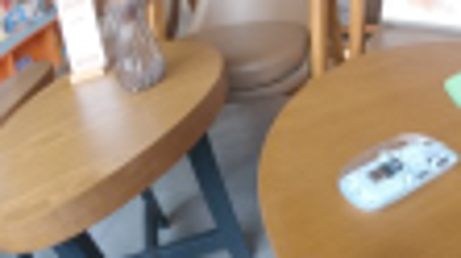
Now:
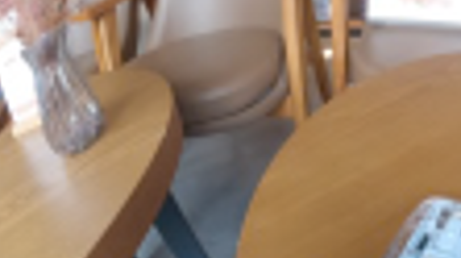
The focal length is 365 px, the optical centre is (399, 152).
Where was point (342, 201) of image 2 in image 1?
[338, 116]
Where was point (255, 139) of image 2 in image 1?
hidden
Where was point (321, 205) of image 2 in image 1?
[325, 117]
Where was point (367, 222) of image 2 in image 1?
[352, 126]
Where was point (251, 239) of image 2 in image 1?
[276, 132]
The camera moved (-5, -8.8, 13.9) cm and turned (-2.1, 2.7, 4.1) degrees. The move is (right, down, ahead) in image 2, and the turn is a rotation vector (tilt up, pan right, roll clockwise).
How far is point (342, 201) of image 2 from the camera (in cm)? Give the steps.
Same point in image 1: (338, 116)
Lens distortion: small
Without the rotation = (338, 116) rotated by (2.1, -2.7, -4.1) degrees = (317, 107)
Parallax in y = 107 - 201 = -94 px
Pixels from centre = 107 - 152 = -45 px
Depth = (focal length * move down - pixels from centre * move ahead) / parallax = (365 * (-8.8) - (-45) * 13.9) / (-94) = (-3212 - (-625.5)) / (-94) = -2586.5 / (-94) = 27.5 cm
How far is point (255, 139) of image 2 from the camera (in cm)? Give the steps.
Same point in image 1: hidden, so can't triangulate
Depth: about 126.4 cm
